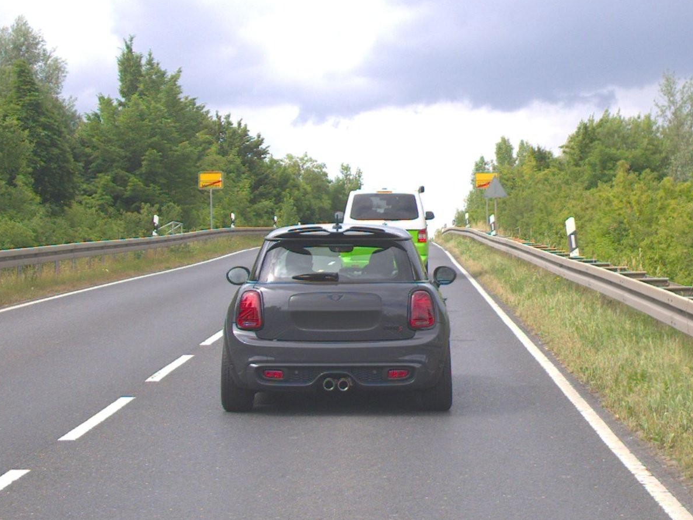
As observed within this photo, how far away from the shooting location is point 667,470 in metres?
11.9

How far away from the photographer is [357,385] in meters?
14.9

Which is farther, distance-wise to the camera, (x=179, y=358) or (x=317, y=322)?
(x=179, y=358)

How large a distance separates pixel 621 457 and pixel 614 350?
6463 mm

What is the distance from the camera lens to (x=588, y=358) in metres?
19.7

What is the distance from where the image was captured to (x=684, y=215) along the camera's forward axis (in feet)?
134

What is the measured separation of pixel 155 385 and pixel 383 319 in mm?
3685

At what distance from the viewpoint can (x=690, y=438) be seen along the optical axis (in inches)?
499

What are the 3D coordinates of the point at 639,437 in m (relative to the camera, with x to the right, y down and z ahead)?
(2.00, 1.21, 13.70)

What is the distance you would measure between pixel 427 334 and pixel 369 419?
1026 millimetres

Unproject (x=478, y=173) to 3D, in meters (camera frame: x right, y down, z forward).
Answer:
(5.21, -3.39, 79.07)

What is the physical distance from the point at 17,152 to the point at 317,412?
36.7m

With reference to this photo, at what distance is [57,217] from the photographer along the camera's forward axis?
160ft

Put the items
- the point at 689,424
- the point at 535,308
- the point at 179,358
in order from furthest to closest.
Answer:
the point at 535,308 → the point at 179,358 → the point at 689,424

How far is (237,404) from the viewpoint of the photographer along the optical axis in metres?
14.6

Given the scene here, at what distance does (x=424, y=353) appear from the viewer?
14235 millimetres

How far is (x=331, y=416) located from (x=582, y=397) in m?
2.53

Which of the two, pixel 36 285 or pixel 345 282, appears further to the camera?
pixel 36 285

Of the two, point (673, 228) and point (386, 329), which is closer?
point (386, 329)

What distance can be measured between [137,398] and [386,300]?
2.90m

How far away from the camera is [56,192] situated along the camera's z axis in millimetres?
57069

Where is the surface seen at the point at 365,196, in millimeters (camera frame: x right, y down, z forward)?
(398, -1326, 42045)

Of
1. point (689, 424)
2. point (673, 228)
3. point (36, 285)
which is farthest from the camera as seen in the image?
point (673, 228)
